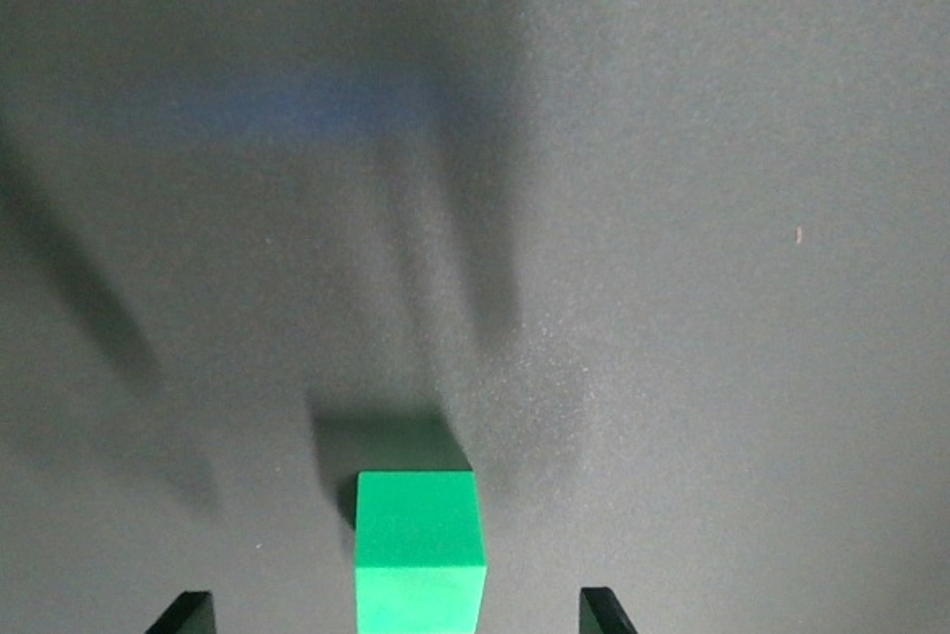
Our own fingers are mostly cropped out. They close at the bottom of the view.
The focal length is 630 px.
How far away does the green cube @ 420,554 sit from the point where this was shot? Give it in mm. 167 mm, roughly.
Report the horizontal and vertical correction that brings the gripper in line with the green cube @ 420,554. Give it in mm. Roughly 5 mm right and 19 mm up.
